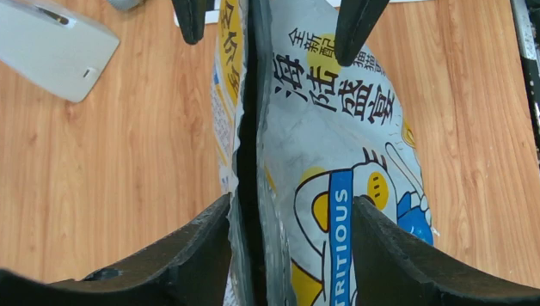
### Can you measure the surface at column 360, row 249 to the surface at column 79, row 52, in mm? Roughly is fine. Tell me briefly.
Looks like 481 mm.

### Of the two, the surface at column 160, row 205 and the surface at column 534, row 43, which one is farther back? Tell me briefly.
The surface at column 160, row 205 sits farther back.

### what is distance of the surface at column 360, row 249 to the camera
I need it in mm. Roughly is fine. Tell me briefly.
117 mm or so.

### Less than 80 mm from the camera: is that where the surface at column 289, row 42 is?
Nope.

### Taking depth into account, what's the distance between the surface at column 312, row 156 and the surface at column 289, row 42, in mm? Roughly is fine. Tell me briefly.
Looks like 59 mm.

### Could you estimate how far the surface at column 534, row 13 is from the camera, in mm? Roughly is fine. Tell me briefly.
The camera is 357 mm from the surface at column 534, row 13.

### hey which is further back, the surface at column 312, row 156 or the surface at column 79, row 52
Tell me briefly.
My answer is the surface at column 79, row 52.

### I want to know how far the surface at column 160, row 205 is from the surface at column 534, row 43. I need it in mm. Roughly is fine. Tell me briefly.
Best guess: 446 mm.

